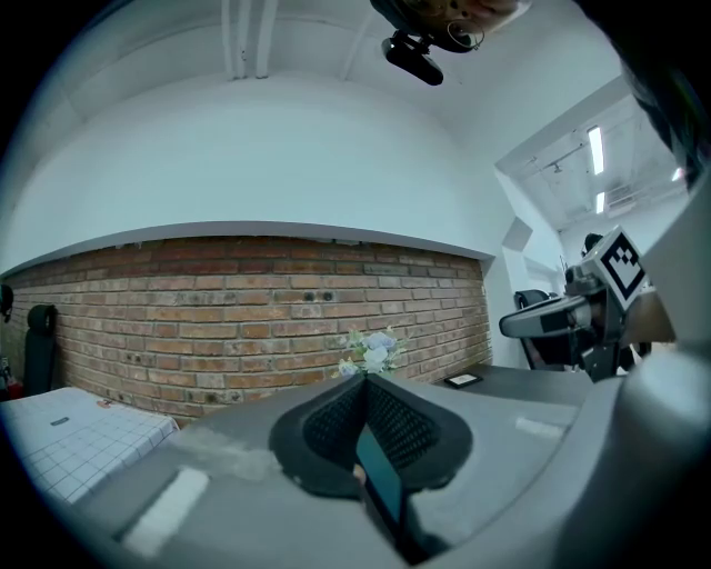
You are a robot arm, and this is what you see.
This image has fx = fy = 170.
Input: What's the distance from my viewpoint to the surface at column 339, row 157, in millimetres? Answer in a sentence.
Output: The range from the camera to the surface at column 339, row 157 is 600 mm.
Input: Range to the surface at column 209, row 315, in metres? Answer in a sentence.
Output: Seen from the camera, the surface at column 209, row 315 lies at a depth of 0.460 m.
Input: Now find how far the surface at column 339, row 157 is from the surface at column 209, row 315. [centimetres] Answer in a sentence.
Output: A string stretched from the surface at column 209, row 315 to the surface at column 339, row 157 would measure 78.8 cm.
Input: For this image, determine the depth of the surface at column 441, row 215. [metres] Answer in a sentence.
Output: The camera is separated from the surface at column 441, row 215 by 0.750 m.
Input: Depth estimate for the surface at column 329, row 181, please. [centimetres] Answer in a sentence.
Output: The estimated depth of the surface at column 329, row 181 from the camera is 56.0 cm.
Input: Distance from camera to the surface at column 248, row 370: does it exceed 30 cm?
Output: Yes
